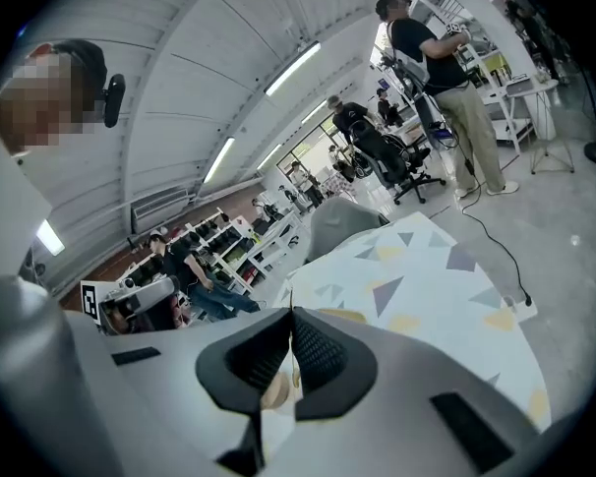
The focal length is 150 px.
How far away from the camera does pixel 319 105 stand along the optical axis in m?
3.443

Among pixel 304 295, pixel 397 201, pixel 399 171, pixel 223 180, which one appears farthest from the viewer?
pixel 223 180

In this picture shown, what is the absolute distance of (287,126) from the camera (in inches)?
142.59

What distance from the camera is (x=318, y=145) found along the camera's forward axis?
163.07 inches

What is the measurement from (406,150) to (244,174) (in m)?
4.498

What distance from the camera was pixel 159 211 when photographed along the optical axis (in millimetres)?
2331

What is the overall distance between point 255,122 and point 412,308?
159.42 inches

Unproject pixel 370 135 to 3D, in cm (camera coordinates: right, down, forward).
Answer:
(76.3, -107.6, 128.0)

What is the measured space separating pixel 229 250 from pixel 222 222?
0.753 meters

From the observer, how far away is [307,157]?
14.174ft

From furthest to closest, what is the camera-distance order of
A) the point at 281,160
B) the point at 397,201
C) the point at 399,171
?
the point at 281,160 → the point at 397,201 → the point at 399,171

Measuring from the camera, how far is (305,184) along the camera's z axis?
372.2 centimetres

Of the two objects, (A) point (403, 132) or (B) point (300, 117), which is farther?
(B) point (300, 117)

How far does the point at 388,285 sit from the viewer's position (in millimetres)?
322

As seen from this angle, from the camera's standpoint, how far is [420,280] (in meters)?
0.265

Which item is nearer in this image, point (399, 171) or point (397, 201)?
point (399, 171)

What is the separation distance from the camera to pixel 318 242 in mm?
928

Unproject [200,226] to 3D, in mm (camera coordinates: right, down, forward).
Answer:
(-2119, -249, 2866)

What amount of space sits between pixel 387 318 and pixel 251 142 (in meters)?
4.589

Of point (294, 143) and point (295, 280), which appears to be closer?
point (295, 280)

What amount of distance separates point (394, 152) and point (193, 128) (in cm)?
291.3

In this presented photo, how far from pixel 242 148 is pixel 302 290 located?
4239 mm

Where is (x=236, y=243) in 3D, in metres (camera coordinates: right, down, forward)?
(-1.498, 0.124, 3.463)
